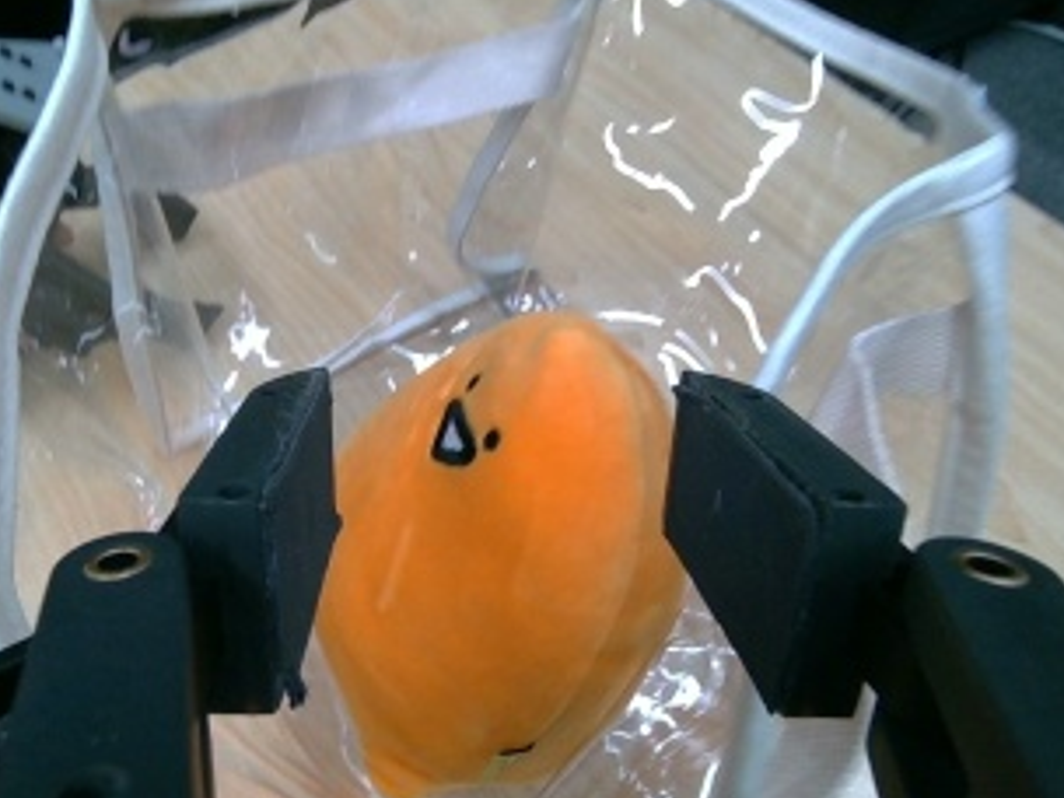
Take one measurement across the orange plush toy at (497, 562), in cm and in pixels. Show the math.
Actual span: about 12.0 cm
Edge pixels: (477, 336), (518, 779)
Span in pixels = sqrt((518 - 477)^2 + (779 - 336)^2) = 445 px
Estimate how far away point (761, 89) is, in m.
0.462
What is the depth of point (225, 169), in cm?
22.1
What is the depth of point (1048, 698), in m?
0.053
